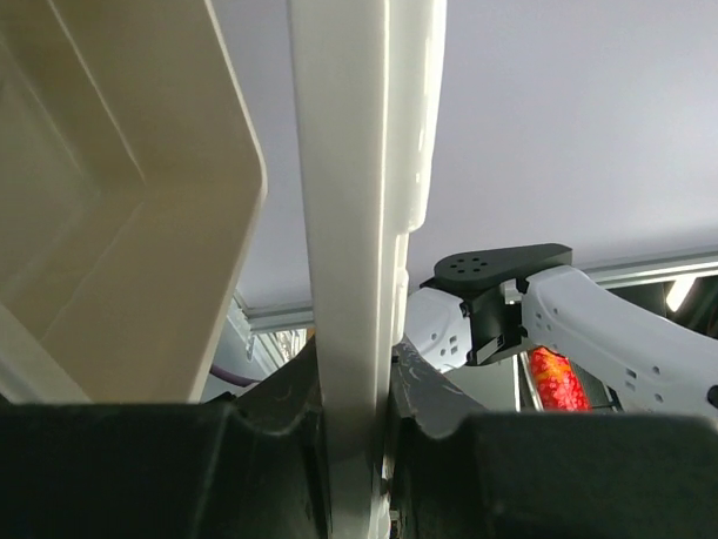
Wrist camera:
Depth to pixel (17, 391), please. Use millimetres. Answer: I'd say 130 mm.
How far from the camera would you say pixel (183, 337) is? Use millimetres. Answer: 270 mm.
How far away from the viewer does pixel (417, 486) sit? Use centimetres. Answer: Somewhere near 6.4 cm.
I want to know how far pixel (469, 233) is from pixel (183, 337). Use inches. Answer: ~17.3 in
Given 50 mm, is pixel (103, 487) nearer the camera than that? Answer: Yes
